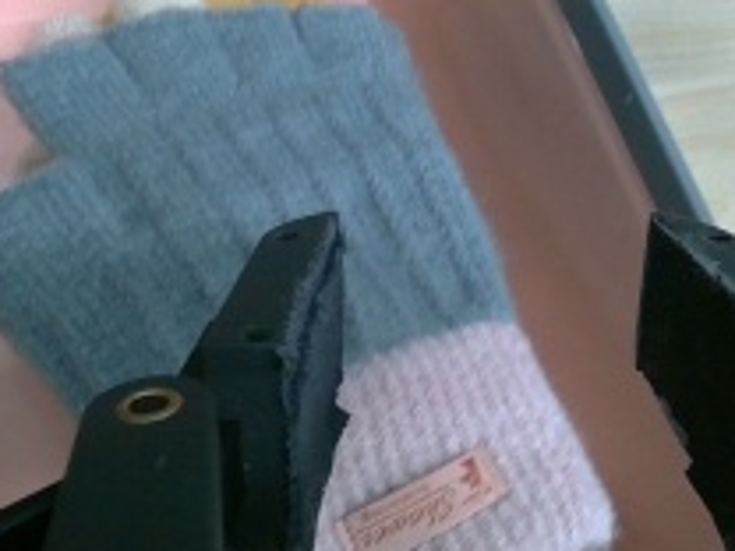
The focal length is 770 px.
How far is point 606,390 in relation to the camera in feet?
0.717

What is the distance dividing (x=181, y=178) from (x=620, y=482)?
15.1cm

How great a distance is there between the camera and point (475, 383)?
0.152 meters

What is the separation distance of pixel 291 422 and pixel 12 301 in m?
0.087

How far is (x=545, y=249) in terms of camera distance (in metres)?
0.227

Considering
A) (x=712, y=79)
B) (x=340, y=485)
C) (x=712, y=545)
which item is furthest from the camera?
(x=712, y=79)

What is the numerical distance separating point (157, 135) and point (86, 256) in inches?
1.39

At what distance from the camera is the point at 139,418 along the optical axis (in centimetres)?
6.9

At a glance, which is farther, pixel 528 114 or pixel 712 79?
pixel 712 79

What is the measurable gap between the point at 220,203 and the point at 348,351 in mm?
41

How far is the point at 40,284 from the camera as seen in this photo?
14.4 centimetres

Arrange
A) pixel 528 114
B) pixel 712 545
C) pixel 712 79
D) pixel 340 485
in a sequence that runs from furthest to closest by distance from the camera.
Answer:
pixel 712 79, pixel 528 114, pixel 712 545, pixel 340 485

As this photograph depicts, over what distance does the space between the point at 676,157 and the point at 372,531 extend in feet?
0.380

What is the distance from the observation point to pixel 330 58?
0.640 feet

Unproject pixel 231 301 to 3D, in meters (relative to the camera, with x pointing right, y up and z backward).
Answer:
(-0.014, -0.003, -0.083)

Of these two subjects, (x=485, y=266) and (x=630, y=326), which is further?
(x=630, y=326)

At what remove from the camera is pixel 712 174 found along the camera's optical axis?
1.045 ft

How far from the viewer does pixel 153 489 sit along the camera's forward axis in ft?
0.197

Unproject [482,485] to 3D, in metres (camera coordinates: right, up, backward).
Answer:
(0.022, -0.039, -0.146)

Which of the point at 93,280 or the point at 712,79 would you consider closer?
the point at 93,280

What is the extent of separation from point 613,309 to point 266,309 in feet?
0.495

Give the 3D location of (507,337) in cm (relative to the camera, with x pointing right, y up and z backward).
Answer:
(3.0, -1.3, -16.1)

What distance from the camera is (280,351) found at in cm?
7.4
